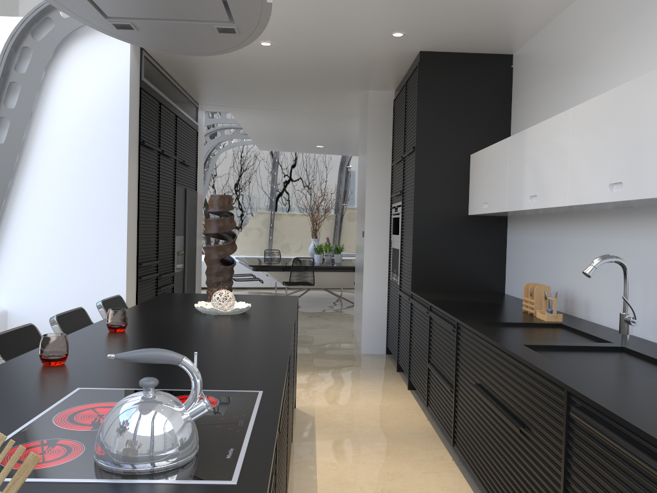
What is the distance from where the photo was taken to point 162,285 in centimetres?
580

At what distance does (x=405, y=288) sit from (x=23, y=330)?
3.32m

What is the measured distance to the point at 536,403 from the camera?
7.27ft

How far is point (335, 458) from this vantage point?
3.39m

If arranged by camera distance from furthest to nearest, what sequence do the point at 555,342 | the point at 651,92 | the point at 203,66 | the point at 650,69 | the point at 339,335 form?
the point at 339,335 → the point at 203,66 → the point at 650,69 → the point at 555,342 → the point at 651,92

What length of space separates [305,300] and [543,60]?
24.5ft

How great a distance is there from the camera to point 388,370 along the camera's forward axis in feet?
18.4

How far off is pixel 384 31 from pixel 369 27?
14 cm

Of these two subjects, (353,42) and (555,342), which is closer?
(555,342)

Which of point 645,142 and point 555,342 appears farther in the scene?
point 555,342

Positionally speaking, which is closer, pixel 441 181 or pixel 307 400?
pixel 307 400

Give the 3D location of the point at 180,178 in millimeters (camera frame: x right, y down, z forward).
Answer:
(-1661, -760, 6392)

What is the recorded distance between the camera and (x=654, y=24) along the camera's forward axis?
285 cm

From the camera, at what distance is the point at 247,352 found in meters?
2.30

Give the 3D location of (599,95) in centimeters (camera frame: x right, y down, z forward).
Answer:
(129, -71, 270)

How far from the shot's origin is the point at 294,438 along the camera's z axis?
12.2 ft

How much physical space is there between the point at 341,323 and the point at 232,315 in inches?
205

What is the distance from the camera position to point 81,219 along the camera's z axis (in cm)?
470

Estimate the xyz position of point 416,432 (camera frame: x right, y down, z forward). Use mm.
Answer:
(600, 1264, 3872)

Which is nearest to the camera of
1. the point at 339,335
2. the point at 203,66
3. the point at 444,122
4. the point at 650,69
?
the point at 650,69

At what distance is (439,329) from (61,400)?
2704 mm

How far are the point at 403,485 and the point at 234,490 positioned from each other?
7.24 ft

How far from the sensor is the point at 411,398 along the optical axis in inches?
184
